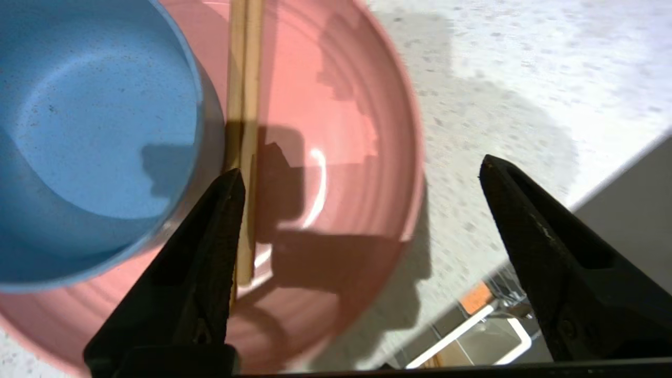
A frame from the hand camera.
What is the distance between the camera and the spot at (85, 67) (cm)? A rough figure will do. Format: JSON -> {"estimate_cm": 16}
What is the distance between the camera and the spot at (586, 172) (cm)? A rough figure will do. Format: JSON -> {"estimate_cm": 16}
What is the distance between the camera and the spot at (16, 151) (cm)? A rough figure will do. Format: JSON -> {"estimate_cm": 16}
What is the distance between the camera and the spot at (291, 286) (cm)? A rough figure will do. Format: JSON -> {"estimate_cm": 16}
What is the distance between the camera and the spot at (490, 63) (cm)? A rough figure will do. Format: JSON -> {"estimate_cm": 16}
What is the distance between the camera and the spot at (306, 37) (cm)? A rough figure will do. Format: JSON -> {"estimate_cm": 16}
